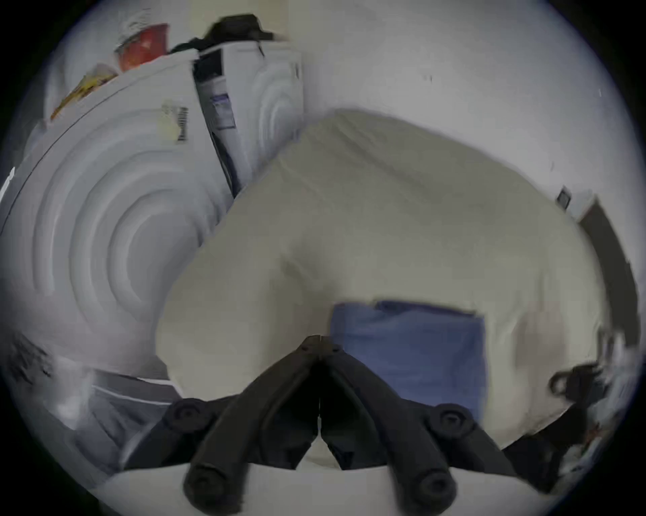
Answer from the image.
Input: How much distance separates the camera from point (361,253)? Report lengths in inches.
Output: Roughly 12.0 inches.
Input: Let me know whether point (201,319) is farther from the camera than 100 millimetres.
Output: Yes
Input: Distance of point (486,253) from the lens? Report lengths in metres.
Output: Its depth is about 0.306 metres.
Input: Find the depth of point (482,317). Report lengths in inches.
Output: 9.4 inches from the camera.
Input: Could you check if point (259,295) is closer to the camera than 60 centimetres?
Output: Yes
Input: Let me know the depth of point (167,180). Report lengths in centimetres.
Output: It's about 27.9 centimetres away.
